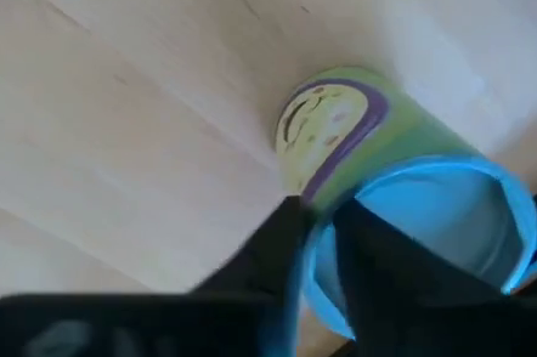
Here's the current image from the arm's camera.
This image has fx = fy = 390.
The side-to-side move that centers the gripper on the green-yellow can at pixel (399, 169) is two centimetres to the right.
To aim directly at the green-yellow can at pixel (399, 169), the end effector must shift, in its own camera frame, up.
